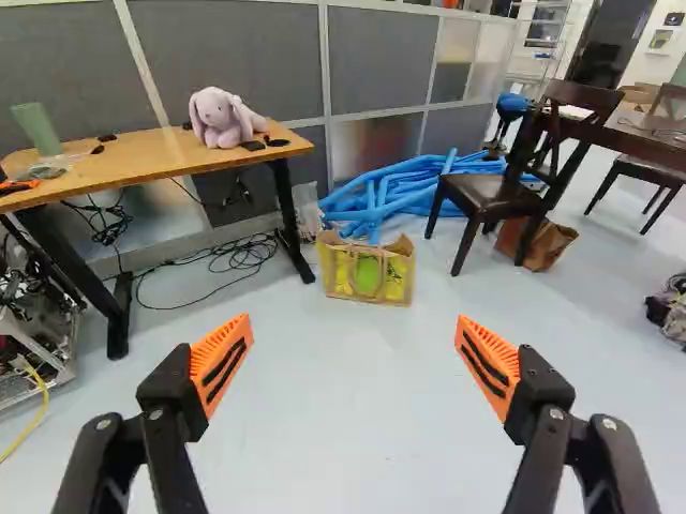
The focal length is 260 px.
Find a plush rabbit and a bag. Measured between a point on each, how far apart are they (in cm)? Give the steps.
Plush rabbit: at (222, 120), depth: about 90.7 cm
Bag: at (358, 272), depth: about 129.3 cm
Offset in the image plane: about 73.8 cm
Depth offset = 129.3 - 90.7 = 38.6 cm
Straight-line distance = sqrt(offset in the image plane^2 + depth offset^2) = sqrt(73.8^2 + 38.6^2) = 83.3 cm
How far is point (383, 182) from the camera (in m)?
1.897
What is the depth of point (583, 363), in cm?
108.3
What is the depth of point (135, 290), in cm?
137.7
